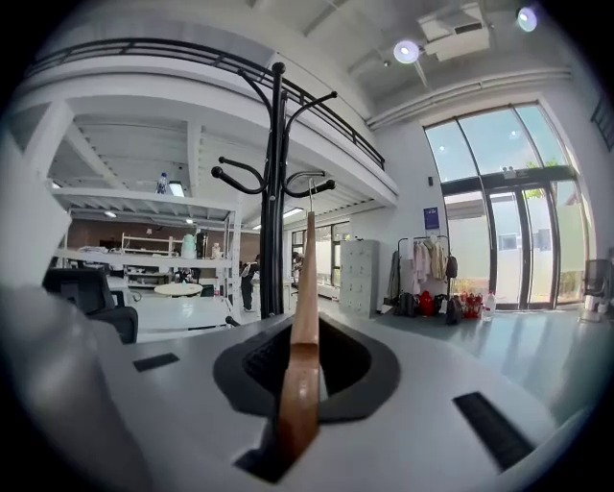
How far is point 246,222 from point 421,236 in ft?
15.774

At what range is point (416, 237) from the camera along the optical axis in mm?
2677

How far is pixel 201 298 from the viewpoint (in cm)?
127.6

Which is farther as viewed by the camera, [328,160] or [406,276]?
[406,276]

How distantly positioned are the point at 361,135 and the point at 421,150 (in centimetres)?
150.6

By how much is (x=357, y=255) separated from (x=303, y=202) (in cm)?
198.5

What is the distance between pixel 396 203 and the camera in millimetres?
3120

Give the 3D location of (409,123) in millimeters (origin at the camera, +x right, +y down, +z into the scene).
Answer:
(2638, -3131, 2678)

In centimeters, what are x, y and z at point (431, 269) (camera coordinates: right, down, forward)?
(234.4, 50.5, 225.7)

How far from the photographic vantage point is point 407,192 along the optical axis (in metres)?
2.920

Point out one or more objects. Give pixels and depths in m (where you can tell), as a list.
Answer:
- hanger (304,318)
- rack (272,211): 0.298 m

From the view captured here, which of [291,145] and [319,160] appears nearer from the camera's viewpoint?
[291,145]

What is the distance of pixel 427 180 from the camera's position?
2.540 meters

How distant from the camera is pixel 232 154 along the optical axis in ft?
6.093

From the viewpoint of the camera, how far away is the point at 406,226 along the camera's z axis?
9.620 ft

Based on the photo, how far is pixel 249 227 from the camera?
458.5 cm

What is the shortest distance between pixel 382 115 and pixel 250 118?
3908mm

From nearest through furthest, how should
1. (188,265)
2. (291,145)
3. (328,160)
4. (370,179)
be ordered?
(188,265) → (291,145) → (328,160) → (370,179)
